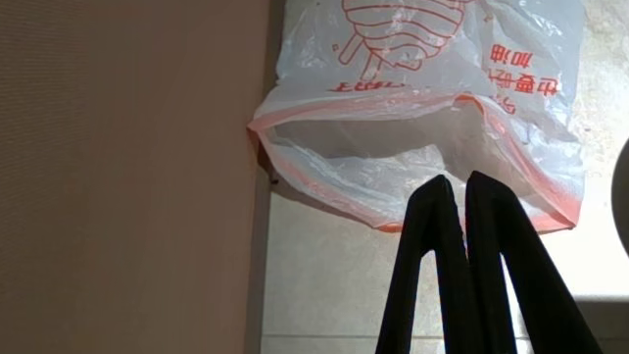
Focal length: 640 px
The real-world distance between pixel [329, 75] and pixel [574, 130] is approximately 30.6 centimetres.
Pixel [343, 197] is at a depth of 74.6 centimetres.
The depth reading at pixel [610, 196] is 71.2 centimetres.
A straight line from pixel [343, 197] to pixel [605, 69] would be 36.2 centimetres long.
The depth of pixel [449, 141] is 75.5 centimetres.
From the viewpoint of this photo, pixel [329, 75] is 79.7 centimetres away.
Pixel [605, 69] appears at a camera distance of 76.0 centimetres.
